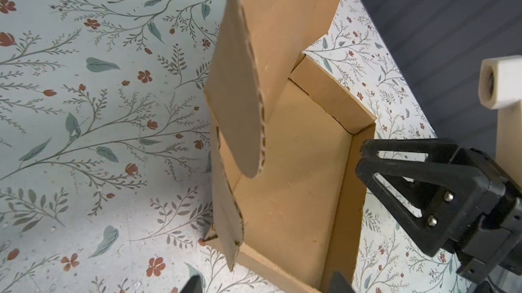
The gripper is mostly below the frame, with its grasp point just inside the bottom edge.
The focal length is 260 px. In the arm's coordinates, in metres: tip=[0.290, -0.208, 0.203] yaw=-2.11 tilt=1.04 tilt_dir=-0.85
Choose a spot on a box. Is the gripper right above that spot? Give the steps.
Box: pixel (291, 125)
Where the gripper would land: (169, 292)
Error right in the picture ≈ 0.146 m
Error up in the picture ≈ 0.211 m
Picture right, in the arm's axes = (cos(yaw), sin(yaw)) = (cos(-2.11), sin(-2.11)) = (-0.513, -0.858)
Picture up, in the arm's axes = (-sin(yaw), cos(yaw)) = (0.858, -0.513)
Move = error right * picture right + error up * picture up = 0.146 * (-0.513, -0.858) + 0.211 * (0.858, -0.513) = (0.106, -0.234) m
Goal = tip + move = (0.290, -0.208) + (0.106, -0.234) = (0.396, -0.442) m
Distance to move = sqrt(0.106^2 + (-0.234)^2) = 0.257 m
Lined up (within 0.02 m)? 0.257 >= 0.02, so no
